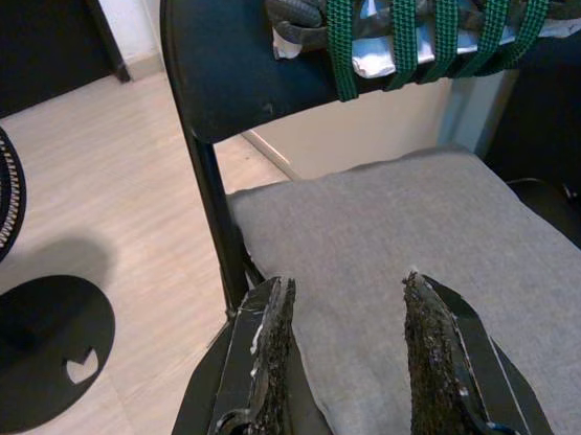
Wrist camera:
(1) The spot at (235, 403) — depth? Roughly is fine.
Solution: ~7 cm
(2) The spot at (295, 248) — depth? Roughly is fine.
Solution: ~35 cm
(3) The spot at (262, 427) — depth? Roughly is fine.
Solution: ~7 cm
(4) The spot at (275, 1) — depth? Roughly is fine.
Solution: ~27 cm
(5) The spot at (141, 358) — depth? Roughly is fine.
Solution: ~82 cm
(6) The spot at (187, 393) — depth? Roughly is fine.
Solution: ~7 cm
